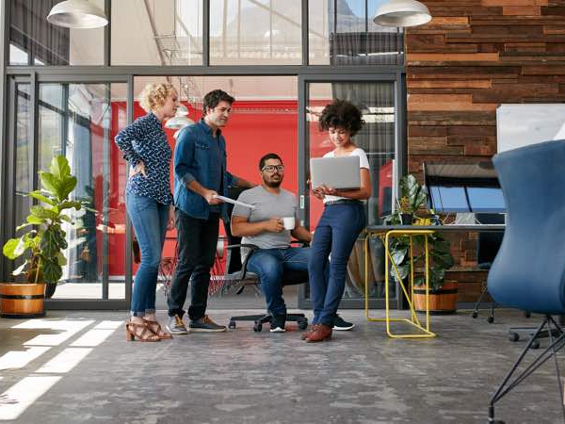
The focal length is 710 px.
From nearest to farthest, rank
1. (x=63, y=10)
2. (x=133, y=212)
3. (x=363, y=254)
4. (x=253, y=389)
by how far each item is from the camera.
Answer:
(x=253, y=389)
(x=133, y=212)
(x=63, y=10)
(x=363, y=254)

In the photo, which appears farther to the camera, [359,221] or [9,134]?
[9,134]

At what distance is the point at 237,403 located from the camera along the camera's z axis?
2.51 meters

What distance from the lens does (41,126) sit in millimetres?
6322

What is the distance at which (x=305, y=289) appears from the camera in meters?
6.12

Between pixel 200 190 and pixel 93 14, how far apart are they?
1.64 metres

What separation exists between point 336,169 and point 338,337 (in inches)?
40.7

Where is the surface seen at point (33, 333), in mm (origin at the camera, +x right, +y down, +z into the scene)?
(-1596, 776, 4592)

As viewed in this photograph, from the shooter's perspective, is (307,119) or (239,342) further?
(307,119)

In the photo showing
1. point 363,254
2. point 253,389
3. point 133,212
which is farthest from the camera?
point 363,254

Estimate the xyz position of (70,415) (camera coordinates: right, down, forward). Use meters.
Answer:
(-0.69, 0.67, 2.34)

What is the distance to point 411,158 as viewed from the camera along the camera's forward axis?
6.14m

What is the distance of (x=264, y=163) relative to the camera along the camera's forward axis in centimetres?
480

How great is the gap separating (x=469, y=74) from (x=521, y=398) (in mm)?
4093

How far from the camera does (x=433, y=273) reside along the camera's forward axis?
5.61m

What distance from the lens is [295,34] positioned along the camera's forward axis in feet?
20.6

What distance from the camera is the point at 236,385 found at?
9.26 ft

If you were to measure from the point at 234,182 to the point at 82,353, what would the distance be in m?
1.74

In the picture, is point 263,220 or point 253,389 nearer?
point 253,389

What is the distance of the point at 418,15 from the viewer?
203 inches

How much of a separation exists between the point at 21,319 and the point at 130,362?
2.35 metres

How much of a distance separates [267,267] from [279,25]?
2653mm

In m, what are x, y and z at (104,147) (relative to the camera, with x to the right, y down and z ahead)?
(-1.57, -0.57, 6.32)
